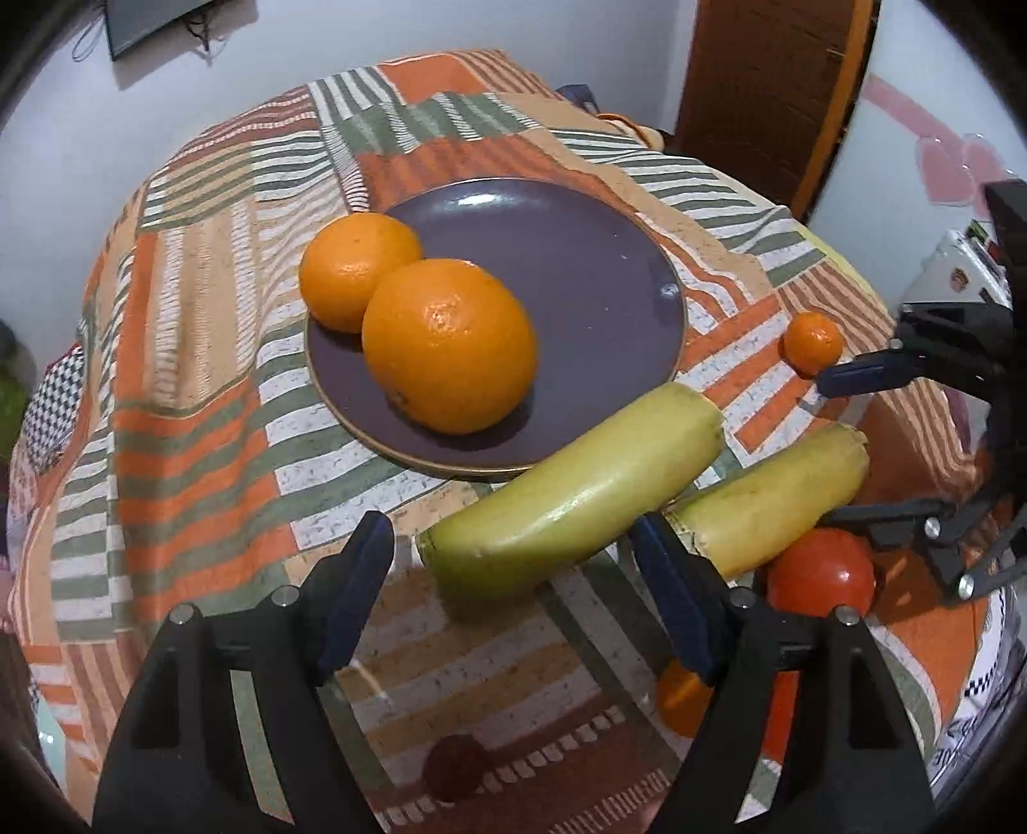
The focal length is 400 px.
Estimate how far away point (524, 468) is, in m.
0.15
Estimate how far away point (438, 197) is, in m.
0.22
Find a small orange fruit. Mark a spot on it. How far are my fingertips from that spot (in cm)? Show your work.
Where the fingertips would meet: pixel (513, 516), depth: about 13.1 cm
Small orange fruit: pixel (450, 348), depth: about 12.1 cm
Ahead = object depth - fingertip depth = 12.1 - 13.1 = -1.0 cm
Right of the fingertips: about -2.0 cm
Down from the fingertips: about -5.5 cm
Straight-line distance = sqrt(ahead^2 + right^2 + down^2) = sqrt((-1.0)^2 + (-2.0)^2 + (-5.5)^2) = 5.9 cm
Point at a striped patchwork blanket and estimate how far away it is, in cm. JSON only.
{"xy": [205, 476], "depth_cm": 15.3}
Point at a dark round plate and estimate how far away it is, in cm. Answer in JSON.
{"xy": [601, 296], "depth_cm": 19.6}
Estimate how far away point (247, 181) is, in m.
0.25
